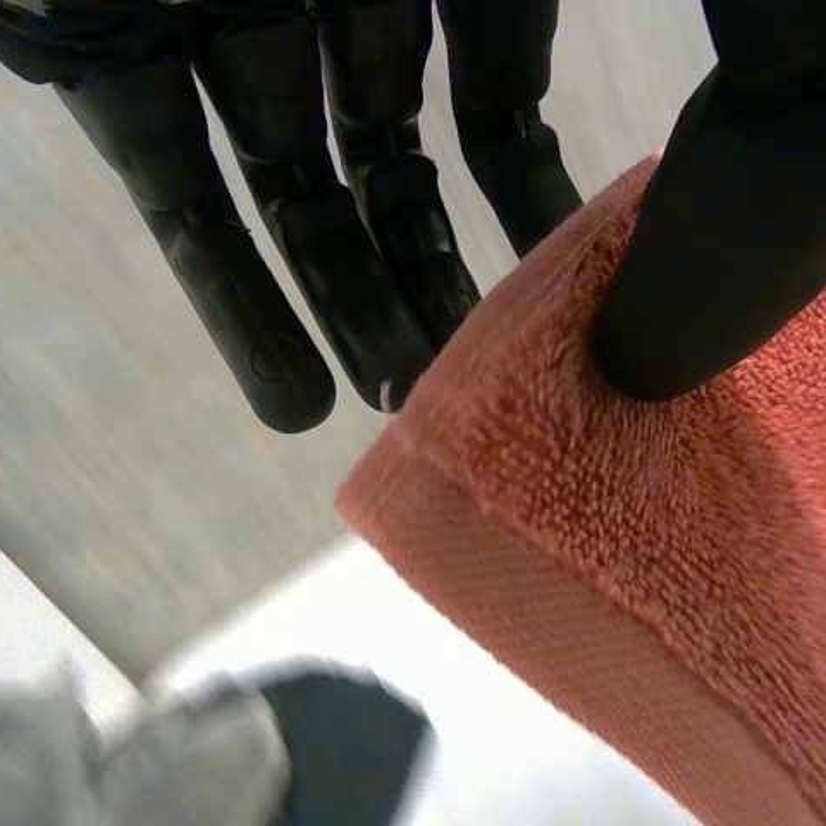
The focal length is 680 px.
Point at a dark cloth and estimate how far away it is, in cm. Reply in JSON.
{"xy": [334, 749], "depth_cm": 38.3}
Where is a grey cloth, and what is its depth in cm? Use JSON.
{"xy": [42, 766], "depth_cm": 33.8}
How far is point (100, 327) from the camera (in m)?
0.63
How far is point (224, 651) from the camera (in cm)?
68.7
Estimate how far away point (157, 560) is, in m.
0.69
